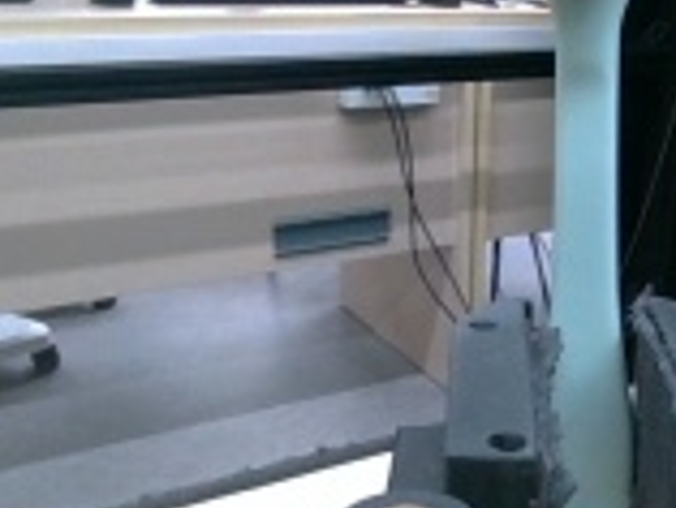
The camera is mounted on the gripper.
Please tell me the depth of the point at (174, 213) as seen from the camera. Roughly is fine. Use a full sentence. The z-distance from the camera to the point at (174, 213) is 5 feet.
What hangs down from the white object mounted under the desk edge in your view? Thin dark cables
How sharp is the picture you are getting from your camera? The picture is blurry and low in detail.
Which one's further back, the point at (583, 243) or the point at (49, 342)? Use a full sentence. Of the point at (583, 243) and the point at (49, 342), the more distant from the viewpoint is the point at (49, 342).
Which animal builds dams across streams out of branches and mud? The beaver
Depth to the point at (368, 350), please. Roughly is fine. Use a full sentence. The picture puts the point at (368, 350) at a depth of 7 feet.
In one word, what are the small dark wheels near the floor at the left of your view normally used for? Rolling
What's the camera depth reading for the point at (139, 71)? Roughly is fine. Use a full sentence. The range from the camera to the point at (139, 71) is 4 feet.
